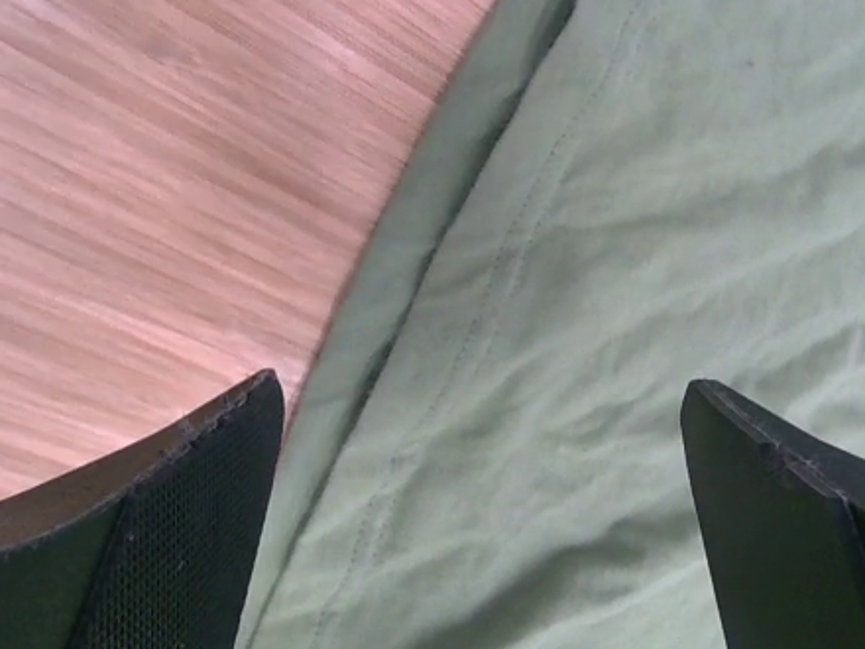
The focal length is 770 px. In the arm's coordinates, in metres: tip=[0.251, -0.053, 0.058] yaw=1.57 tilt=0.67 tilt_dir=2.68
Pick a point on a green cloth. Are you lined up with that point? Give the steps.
Green cloth: at (807, 164)
Where the gripper would land if lowered straight down: (424, 319)
Gap right in the picture ≈ 0.111 m
Gap up in the picture ≈ 0.035 m
Picture right, in the arm's axes = (cos(yaw), sin(yaw)) = (cos(1.57), sin(1.57)) = (0.001, 1.000)
Picture up, in the arm's axes = (-sin(yaw), cos(yaw)) = (-1.000, 0.001)
Move = gap right * picture right + gap up * picture up = 0.111 * (0.001, 1.000) + 0.035 * (-1.000, 0.001) = (-0.035, 0.111) m
New position = tip + move = (0.251, -0.053) + (-0.035, 0.111) = (0.216, 0.058) m
Length of the move = sqrt((-0.035)^2 + 0.111^2) = 0.116 m
Lined up (within 0.02 m)? 0.116 >= 0.02, so no
